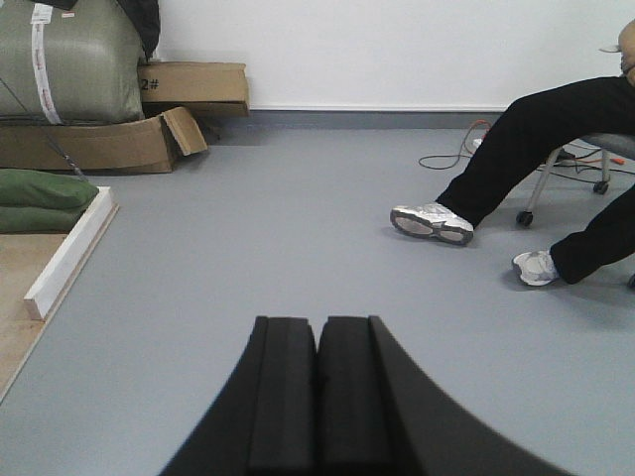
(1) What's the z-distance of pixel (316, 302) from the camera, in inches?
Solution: About 59.1 in.
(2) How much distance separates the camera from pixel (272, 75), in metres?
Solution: About 2.580 m.
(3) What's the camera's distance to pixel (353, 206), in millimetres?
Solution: About 2016 mm.
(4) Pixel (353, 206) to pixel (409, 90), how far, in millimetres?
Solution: About 954 mm.
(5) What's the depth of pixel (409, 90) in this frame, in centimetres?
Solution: About 263.4 cm.
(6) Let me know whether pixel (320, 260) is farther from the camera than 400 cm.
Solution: No.
